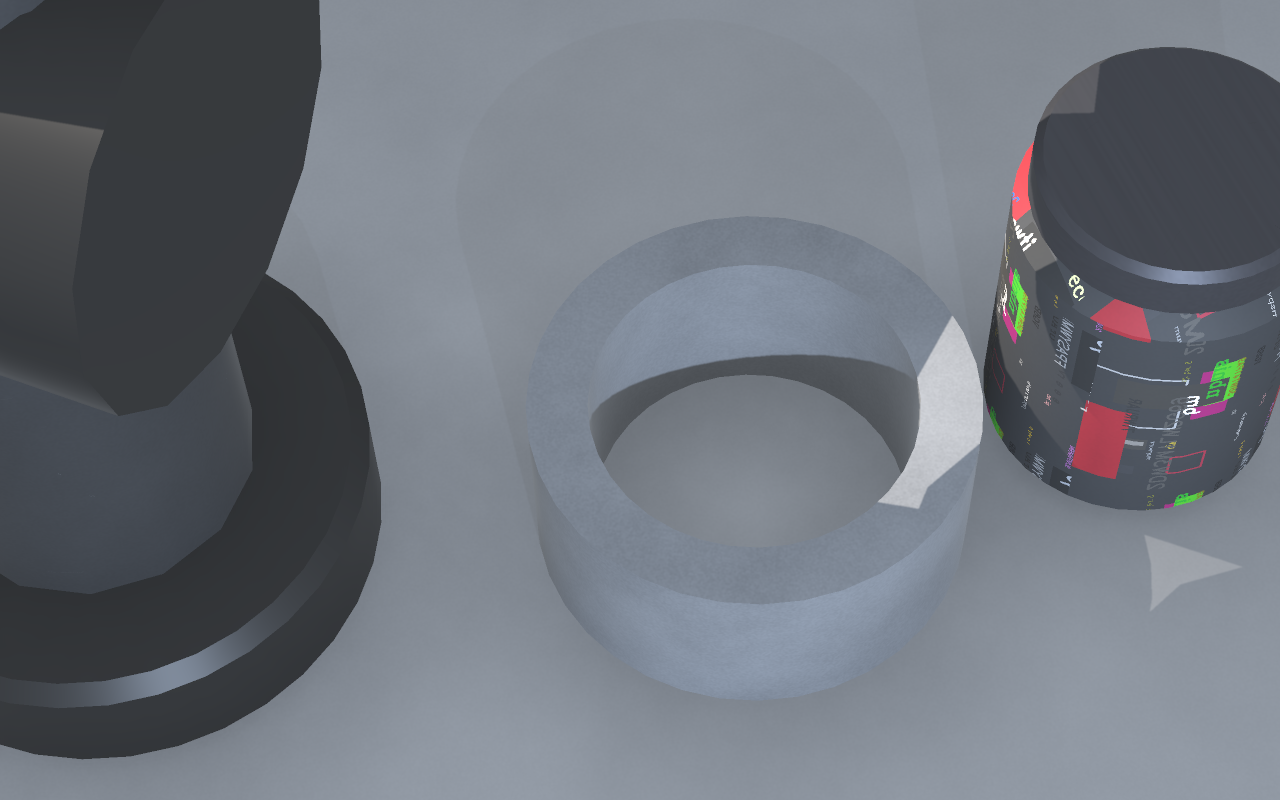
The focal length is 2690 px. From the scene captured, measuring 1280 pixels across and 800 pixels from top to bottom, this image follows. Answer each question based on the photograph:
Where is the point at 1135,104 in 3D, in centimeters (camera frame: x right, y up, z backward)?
(10.9, 6.5, -59.2)

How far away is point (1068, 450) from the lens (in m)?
0.632

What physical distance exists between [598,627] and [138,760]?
4.35 inches

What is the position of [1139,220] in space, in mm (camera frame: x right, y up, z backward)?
(107, 38, -576)

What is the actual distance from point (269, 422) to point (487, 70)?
144mm

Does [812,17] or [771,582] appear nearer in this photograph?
[771,582]

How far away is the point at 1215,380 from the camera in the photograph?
59.8 cm

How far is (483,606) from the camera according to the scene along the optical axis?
64.1 centimetres

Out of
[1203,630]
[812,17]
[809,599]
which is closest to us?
[809,599]

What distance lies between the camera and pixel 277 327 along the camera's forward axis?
2.110 feet

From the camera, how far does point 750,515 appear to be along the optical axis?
0.653 m

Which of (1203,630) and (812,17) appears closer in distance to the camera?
(1203,630)

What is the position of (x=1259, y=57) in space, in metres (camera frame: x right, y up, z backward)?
(0.167, 0.092, -0.725)

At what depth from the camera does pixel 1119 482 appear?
0.635 metres

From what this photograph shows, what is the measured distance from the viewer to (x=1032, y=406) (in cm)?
63.0

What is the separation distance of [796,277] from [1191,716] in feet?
0.450

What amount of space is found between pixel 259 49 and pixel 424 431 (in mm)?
178

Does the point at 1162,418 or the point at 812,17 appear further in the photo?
the point at 812,17

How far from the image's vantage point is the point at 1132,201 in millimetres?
579

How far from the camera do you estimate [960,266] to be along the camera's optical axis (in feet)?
2.267

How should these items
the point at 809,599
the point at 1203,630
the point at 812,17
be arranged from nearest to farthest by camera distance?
the point at 809,599, the point at 1203,630, the point at 812,17

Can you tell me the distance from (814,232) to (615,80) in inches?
4.32

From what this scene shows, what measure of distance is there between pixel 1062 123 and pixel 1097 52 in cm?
14.5
